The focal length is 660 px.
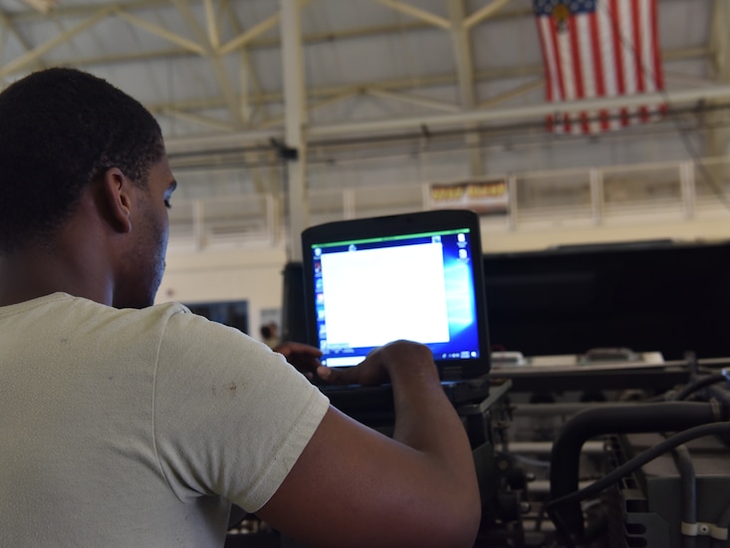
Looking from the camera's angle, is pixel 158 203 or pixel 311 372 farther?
pixel 311 372

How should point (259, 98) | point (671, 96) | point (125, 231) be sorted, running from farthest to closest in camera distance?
point (259, 98)
point (671, 96)
point (125, 231)

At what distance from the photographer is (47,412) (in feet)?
1.90

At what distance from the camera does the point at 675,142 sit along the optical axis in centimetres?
1136

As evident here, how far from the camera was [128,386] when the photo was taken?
58 cm

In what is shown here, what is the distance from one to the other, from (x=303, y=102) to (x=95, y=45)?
7474 millimetres

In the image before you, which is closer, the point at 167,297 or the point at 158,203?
the point at 158,203

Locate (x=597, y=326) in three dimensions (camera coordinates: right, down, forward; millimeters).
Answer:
(722, 163, 2069)

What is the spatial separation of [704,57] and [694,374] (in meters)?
10.6

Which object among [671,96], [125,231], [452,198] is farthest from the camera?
[452,198]

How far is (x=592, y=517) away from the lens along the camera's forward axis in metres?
1.44

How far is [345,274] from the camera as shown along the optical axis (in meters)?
1.31

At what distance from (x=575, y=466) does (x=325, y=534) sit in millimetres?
664

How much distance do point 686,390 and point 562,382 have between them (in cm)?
35

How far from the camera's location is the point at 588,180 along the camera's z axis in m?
10.8

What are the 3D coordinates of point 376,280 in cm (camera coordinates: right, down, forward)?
(2, 1, 129)

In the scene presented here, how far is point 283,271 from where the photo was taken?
6.59ft

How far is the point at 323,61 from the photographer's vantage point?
35.2 ft

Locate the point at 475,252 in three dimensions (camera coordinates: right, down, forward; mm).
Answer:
(203, -39, 1219)

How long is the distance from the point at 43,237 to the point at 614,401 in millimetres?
1618

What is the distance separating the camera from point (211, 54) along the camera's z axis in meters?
8.77

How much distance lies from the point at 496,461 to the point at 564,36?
6113 mm

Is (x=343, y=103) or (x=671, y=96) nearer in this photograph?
(x=671, y=96)
